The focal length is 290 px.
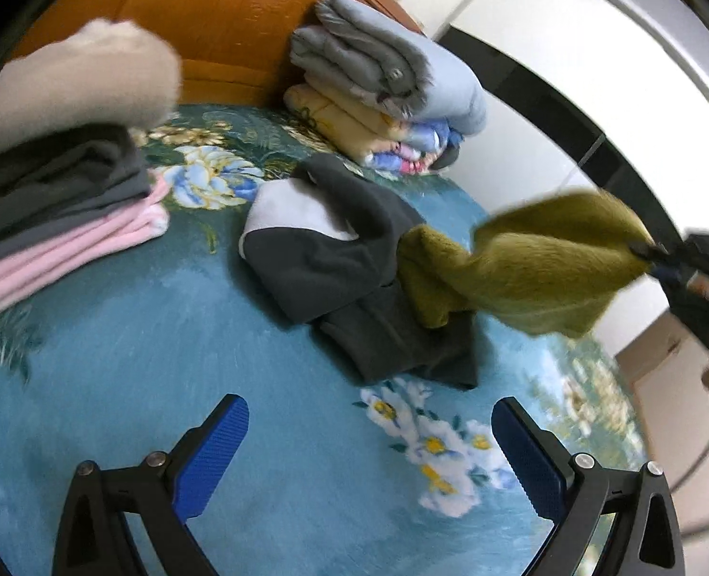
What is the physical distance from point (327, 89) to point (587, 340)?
134.5 cm

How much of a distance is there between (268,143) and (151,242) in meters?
0.41

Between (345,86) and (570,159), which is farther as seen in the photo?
(570,159)

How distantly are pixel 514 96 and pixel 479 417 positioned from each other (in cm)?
164.1

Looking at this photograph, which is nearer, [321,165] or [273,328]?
[273,328]

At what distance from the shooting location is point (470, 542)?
0.18 m

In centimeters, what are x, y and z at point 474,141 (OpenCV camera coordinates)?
(64.6, -81.8, 137.5)

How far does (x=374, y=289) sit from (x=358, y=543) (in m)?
0.23

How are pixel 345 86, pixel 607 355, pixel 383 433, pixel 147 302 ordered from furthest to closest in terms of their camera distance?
pixel 607 355 → pixel 345 86 → pixel 383 433 → pixel 147 302

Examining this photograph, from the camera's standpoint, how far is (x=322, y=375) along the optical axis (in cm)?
25.7

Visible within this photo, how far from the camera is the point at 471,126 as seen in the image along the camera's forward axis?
92.3 cm

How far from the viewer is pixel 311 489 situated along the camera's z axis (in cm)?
17.4

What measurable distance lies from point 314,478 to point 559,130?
69.23 inches

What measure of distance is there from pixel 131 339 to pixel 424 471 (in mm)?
277

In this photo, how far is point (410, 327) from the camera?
0.30 metres

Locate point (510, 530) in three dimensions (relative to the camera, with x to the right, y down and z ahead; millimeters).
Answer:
(169, 262, 203)

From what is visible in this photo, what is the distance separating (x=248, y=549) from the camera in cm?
12.0

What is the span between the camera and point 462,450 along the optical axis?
0.27m

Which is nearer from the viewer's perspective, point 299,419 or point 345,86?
point 299,419

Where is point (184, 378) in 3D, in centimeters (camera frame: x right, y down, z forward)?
(-12.7, 6.5, 18.5)

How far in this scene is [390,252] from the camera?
0.989ft

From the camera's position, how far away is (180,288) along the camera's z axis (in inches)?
9.28

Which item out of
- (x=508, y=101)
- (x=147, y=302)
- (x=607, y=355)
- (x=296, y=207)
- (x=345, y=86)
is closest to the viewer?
(x=147, y=302)
